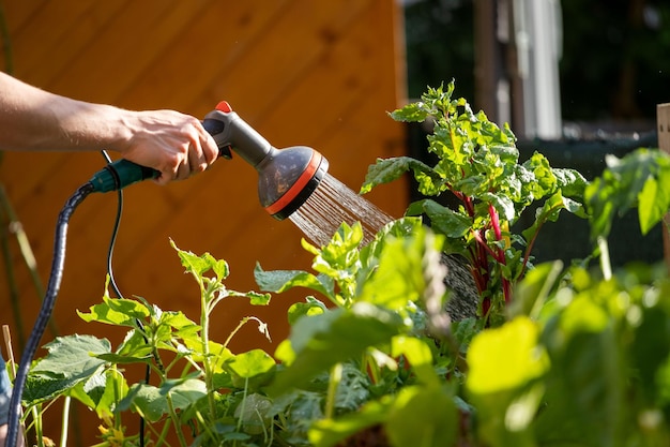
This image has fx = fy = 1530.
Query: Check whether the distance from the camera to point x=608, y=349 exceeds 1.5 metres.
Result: Nope.
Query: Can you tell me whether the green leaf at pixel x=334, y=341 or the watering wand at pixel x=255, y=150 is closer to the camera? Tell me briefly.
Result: The green leaf, it seems.
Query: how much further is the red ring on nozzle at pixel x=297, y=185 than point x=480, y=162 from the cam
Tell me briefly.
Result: About 0.22 metres.
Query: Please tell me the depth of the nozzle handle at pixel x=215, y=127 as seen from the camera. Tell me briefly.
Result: I'd say 1.63 metres.
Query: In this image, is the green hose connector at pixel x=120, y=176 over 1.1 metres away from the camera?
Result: Yep.
